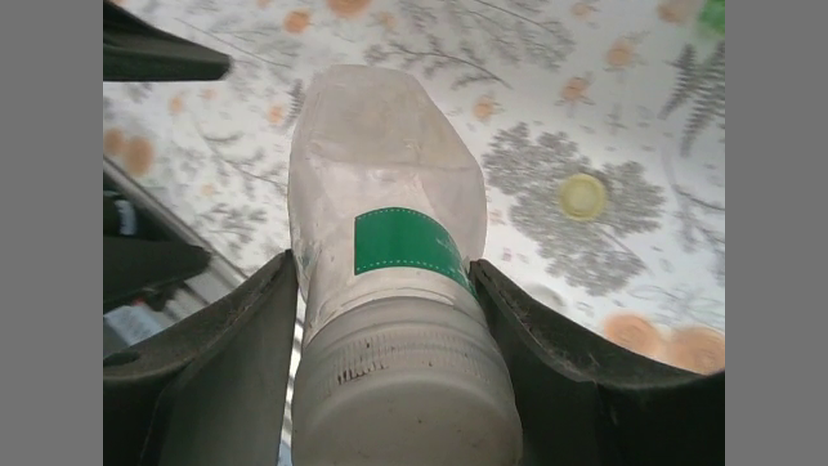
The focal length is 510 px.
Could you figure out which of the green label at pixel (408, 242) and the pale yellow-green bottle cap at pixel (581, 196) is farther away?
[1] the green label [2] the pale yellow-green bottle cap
[2]
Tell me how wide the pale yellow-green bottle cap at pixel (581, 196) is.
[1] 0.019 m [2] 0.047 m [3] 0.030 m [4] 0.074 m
[3]
